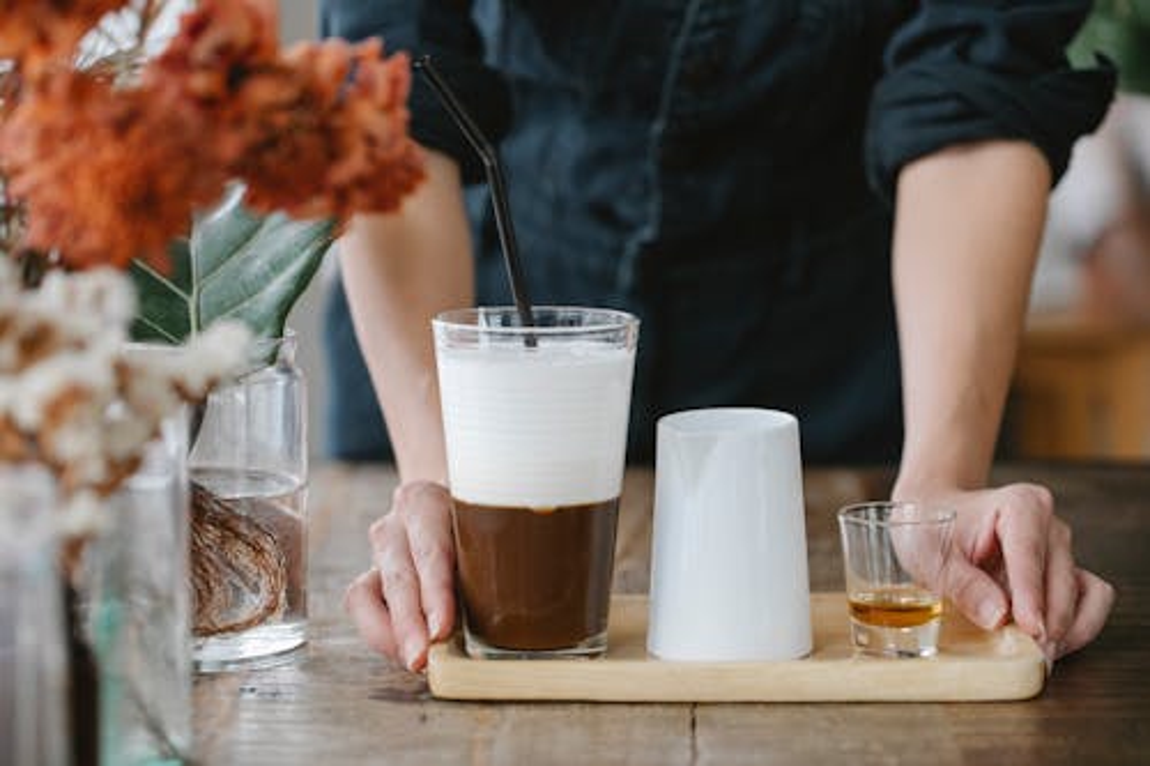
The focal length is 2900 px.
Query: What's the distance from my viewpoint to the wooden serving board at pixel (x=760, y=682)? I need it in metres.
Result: 1.203
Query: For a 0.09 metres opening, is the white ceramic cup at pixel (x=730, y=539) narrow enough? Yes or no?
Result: Yes
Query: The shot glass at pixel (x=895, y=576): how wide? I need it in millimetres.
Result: 41
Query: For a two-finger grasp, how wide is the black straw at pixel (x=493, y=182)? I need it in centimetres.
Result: 0.6
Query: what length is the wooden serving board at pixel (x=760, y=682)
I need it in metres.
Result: 0.256
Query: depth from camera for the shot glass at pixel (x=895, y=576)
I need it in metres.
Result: 1.254
